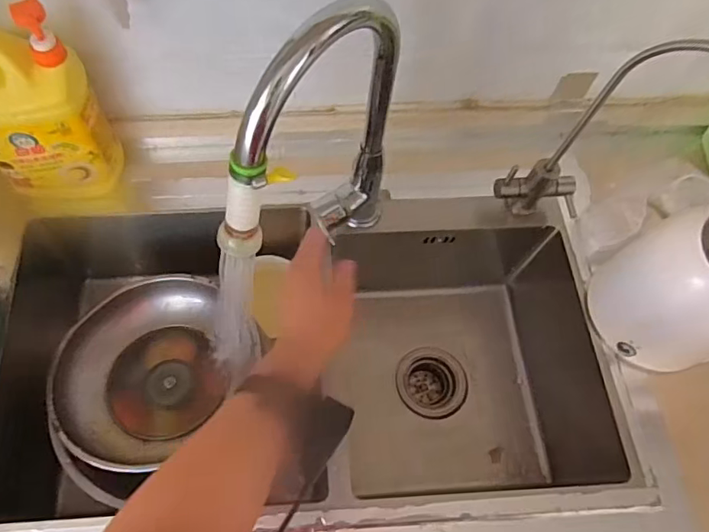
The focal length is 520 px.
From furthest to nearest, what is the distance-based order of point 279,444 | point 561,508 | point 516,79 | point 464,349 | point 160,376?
point 464,349, point 516,79, point 160,376, point 561,508, point 279,444

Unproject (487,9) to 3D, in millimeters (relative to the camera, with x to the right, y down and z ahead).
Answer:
(158, -308, 651)

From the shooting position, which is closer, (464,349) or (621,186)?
(621,186)

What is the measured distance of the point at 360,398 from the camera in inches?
31.47

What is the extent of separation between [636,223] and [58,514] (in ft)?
2.854

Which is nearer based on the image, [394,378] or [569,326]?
[569,326]

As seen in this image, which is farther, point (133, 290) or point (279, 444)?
point (133, 290)

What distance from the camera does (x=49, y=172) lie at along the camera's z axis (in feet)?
2.113

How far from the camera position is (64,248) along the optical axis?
733mm

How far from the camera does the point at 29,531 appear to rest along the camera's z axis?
51.7 cm

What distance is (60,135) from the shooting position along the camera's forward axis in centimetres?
58.2

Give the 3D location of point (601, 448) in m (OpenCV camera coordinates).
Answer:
(0.301, 0.224, 0.659)

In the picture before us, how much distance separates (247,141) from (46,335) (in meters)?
0.513

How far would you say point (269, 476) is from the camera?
15.96 inches

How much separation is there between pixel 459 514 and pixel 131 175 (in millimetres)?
620

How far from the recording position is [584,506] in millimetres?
584

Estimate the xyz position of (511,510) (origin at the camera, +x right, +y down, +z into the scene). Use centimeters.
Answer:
(17.1, 26.9, 58.0)

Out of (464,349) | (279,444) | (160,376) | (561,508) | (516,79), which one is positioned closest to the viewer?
(279,444)

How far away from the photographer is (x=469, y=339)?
0.868 meters

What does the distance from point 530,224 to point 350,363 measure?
0.337 metres

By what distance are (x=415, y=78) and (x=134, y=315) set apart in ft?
1.620

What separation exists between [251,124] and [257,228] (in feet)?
0.382

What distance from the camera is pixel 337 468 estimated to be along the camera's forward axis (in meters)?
0.582
